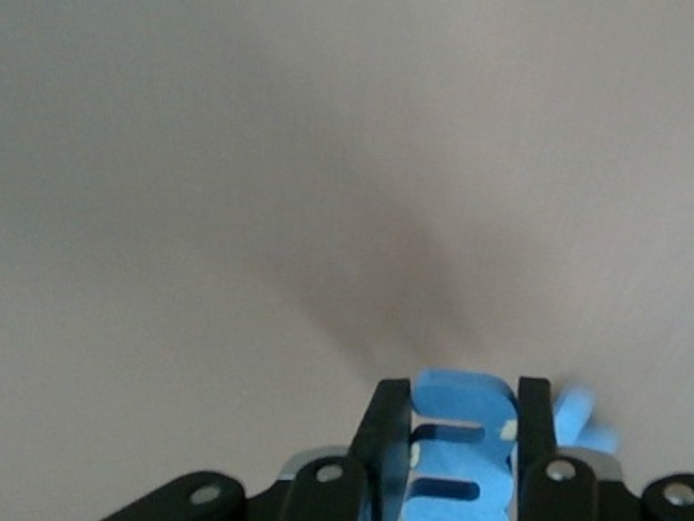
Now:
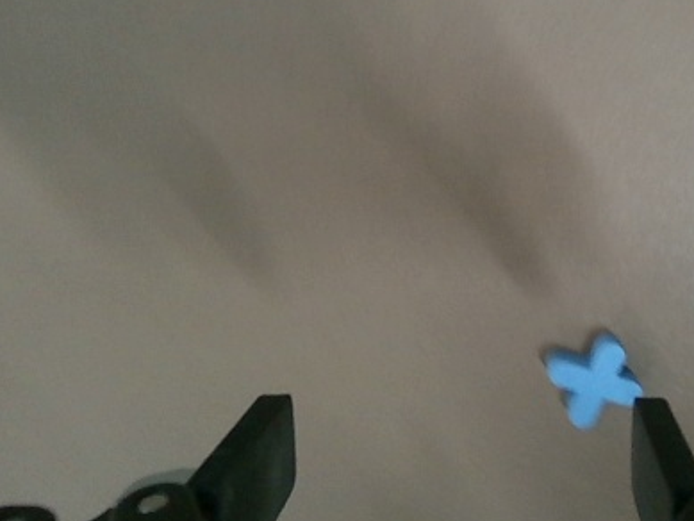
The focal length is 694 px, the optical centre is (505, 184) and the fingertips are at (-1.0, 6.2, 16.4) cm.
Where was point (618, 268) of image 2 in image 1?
[578, 323]
